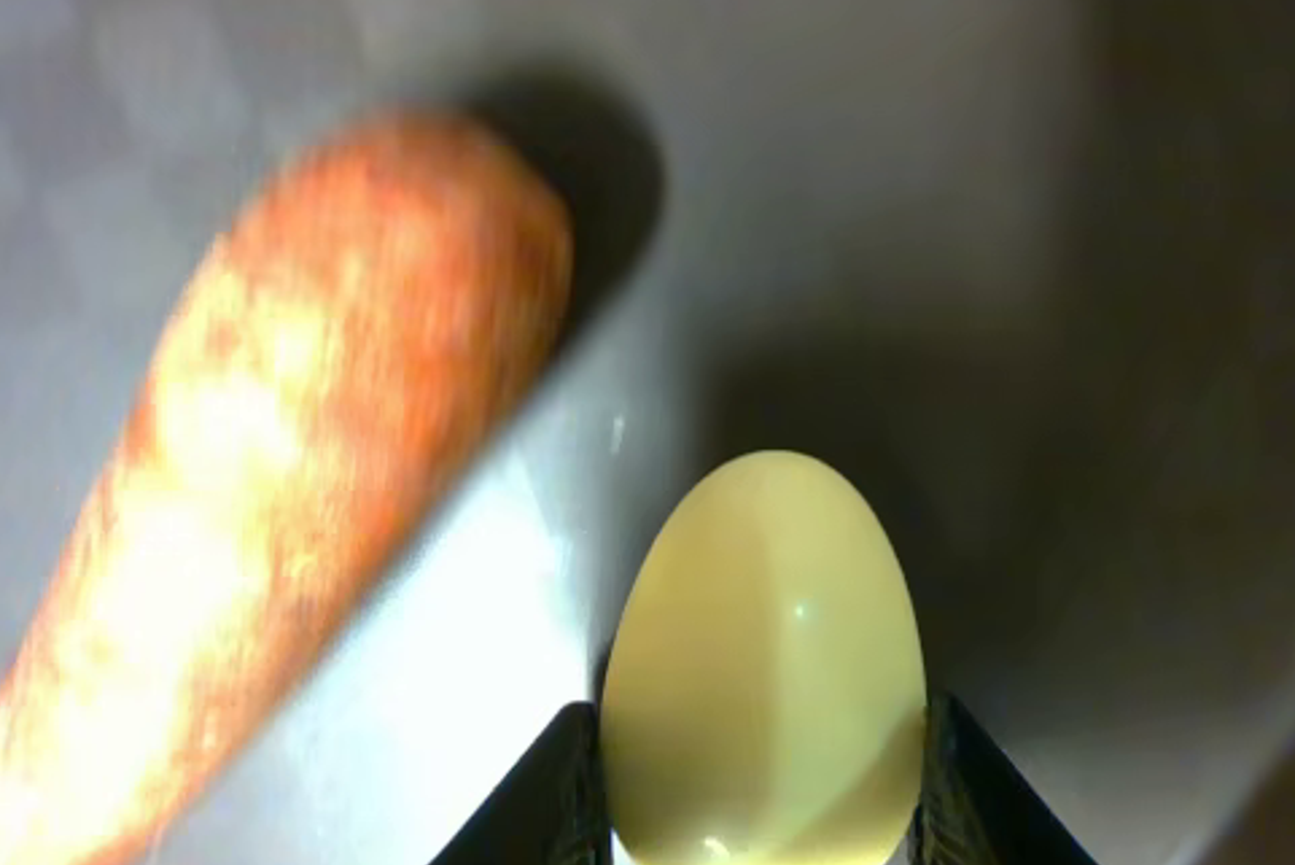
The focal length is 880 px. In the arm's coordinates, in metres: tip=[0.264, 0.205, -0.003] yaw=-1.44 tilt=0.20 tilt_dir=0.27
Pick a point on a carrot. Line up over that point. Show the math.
Carrot: at (367, 313)
Spot straight below the gripper: (738, 775)
Gap right in the picture ≈ -0.027 m
Gap up in the picture ≈ 0.051 m
Picture right, in the arm's axes = (cos(yaw), sin(yaw)) = (cos(-1.44), sin(-1.44)) = (0.130, -0.991)
Picture up, in the arm's axes = (-sin(yaw), cos(yaw)) = (0.991, 0.130)
Move = gap right × picture right + gap up × picture up = -0.027 × (0.130, -0.991) + 0.051 × (0.991, 0.130) = (0.047, 0.033) m
New position = tip + move = (0.264, 0.205) + (0.047, 0.033) = (0.311, 0.238) m
Distance to move = √(0.047² + 0.033²) = 0.057 m
Lined up to begin with (within 0.02 m)? 0.057 ≥ 0.02, so no
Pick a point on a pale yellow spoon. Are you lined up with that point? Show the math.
Pale yellow spoon: at (763, 677)
Spot straight below the gripper: (738, 775)
Gap right in the picture ≈ 0.003 m
Gap up in the picture ≈ 0.014 m
Picture right, in the arm's axes = (cos(yaw), sin(yaw)) = (cos(-1.44), sin(-1.44)) = (0.130, -0.991)
Picture up, in the arm's axes = (-sin(yaw), cos(yaw)) = (0.991, 0.130)
Move = gap right × picture right + gap up × picture up = 0.003 × (0.130, -0.991) + 0.014 × (0.991, 0.130) = (0.014, -0.001) m
New position = tip + move = (0.264, 0.205) + (0.014, -0.001) = (0.278, 0.204) m
Distance to move = √(0.014² + (-0.001)²) = 0.014 m
Lined up (within 0.02 m)? 0.014 < 0.02, so yes
